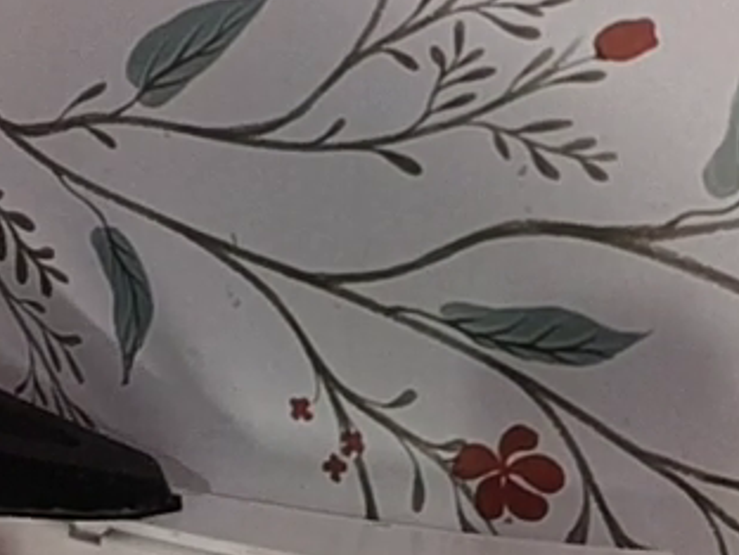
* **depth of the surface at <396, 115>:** 12.2 cm
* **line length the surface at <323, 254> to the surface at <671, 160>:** 5.4 cm
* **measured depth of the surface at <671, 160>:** 10.9 cm
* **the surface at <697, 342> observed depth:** 10.7 cm
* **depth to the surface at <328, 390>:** 12.5 cm
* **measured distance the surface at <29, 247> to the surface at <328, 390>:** 6.5 cm
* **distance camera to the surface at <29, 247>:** 14.4 cm
